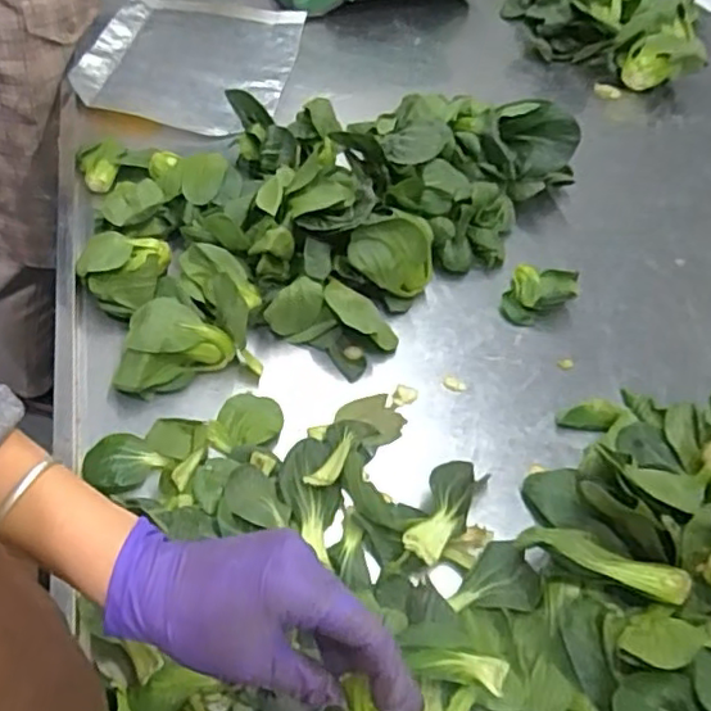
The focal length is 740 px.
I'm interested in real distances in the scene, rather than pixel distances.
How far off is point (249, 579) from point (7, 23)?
0.771 meters

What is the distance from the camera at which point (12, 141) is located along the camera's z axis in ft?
2.990

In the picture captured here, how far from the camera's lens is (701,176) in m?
0.982

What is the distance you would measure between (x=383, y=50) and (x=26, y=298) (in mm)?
705

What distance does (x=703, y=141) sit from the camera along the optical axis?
103.7cm

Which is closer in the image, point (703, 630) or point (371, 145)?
point (703, 630)

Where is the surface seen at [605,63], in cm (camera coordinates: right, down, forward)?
(32.1, -40.5, 110.0)

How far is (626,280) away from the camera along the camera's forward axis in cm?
85.4

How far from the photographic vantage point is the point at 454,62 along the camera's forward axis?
3.685ft

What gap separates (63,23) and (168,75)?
0.503 feet

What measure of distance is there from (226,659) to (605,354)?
1.757 feet

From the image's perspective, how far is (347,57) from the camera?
1.064m

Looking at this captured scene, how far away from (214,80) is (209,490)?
60.6 cm

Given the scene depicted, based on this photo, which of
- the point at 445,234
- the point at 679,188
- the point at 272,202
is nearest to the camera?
the point at 272,202

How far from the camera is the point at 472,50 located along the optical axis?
113.7 centimetres

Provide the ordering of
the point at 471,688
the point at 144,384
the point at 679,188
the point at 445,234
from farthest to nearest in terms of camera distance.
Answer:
1. the point at 679,188
2. the point at 445,234
3. the point at 144,384
4. the point at 471,688

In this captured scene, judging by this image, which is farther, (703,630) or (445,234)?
(445,234)

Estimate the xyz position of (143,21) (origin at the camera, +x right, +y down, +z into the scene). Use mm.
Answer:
(-316, -495, 1020)

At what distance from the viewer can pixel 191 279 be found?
27.39 inches

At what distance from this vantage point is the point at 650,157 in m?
1.002

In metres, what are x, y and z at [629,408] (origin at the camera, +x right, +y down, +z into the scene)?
(0.218, 0.042, 0.704)

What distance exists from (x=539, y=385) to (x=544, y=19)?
601mm
